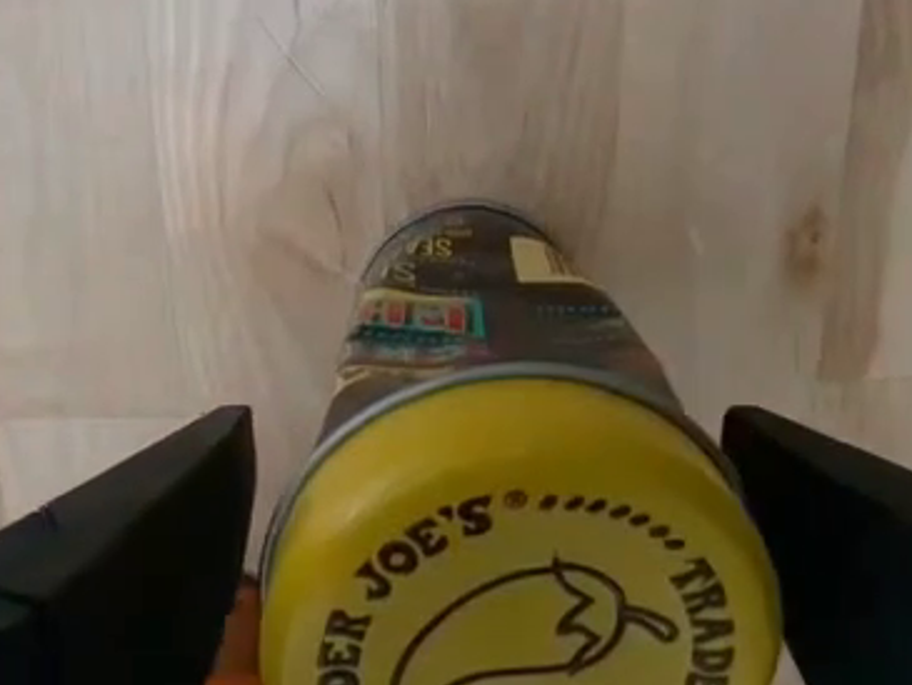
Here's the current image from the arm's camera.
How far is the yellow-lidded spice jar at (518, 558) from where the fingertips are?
approx. 1.6 in
